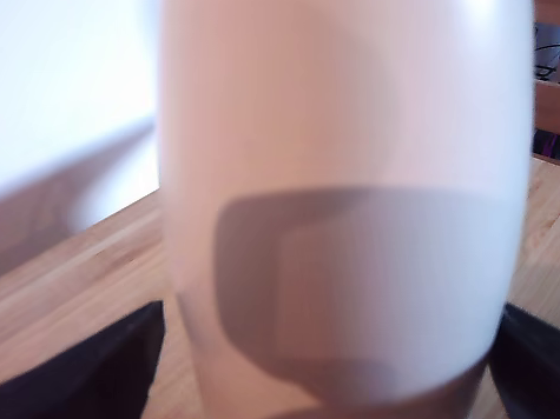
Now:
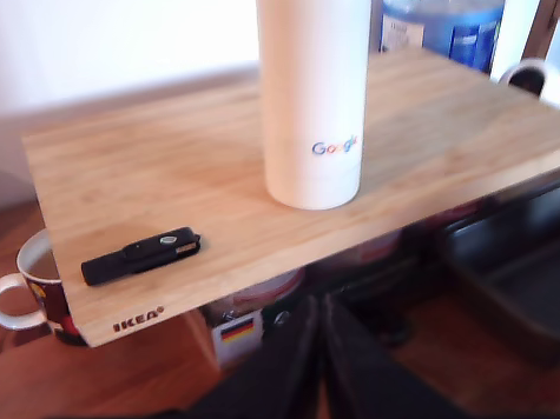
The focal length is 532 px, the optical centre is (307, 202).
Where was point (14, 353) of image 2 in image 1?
out of view
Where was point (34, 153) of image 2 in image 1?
out of view
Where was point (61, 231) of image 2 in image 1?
out of view
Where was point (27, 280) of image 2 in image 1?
out of view
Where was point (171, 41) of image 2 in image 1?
out of view
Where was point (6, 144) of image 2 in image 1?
out of view
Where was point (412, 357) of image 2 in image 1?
out of view
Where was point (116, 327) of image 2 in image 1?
out of view
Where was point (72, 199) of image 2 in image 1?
out of view
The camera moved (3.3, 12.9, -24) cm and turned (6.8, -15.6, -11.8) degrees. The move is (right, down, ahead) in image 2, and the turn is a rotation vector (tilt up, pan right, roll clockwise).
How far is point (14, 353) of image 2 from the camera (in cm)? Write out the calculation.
Match in image 1: out of view, so can't triangulate
Depth by eye ≈ 47.5 cm
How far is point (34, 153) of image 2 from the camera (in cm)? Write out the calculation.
Match in image 1: out of view, so can't triangulate
Depth by eye ≈ 45.9 cm
